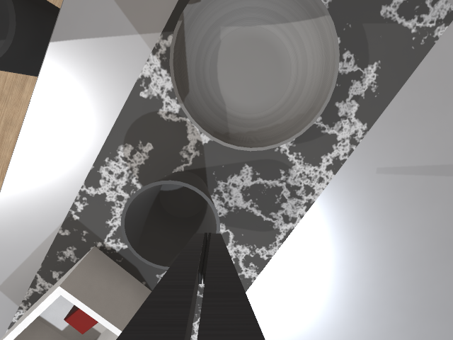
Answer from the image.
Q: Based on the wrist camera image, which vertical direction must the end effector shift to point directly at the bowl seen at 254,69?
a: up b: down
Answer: a: up
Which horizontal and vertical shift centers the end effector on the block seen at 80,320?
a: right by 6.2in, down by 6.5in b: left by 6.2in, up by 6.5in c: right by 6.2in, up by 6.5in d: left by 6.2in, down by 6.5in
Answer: d: left by 6.2in, down by 6.5in
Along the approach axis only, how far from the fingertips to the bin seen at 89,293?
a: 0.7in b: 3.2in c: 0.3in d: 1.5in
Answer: b: 3.2in
